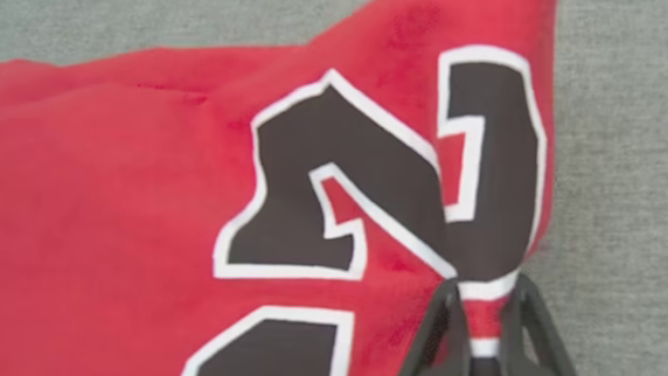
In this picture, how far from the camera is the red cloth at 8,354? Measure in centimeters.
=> about 15.2 cm
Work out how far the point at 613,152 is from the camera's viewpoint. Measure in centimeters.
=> about 13.6 cm
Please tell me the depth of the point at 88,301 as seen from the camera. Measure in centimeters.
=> about 15.1 cm
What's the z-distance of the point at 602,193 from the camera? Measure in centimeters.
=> about 13.2 cm
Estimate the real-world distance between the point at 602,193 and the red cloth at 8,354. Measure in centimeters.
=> about 14.8 cm
